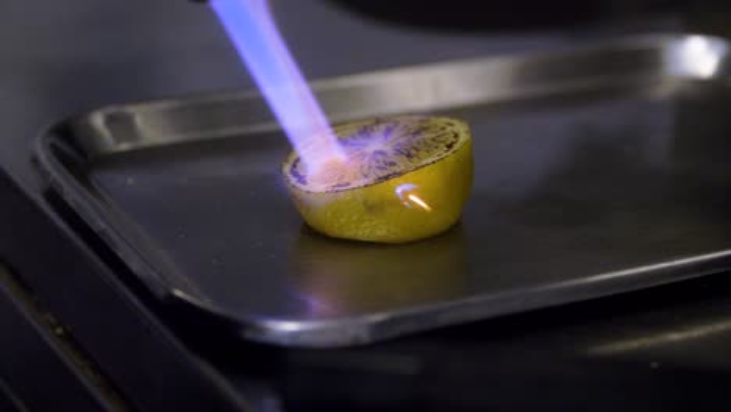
How far from the camera would you say the lemon half is? No need to be exact. Around 54 cm
Sanity check: how long is the lemon half really? No need to be exact. Around 6 cm
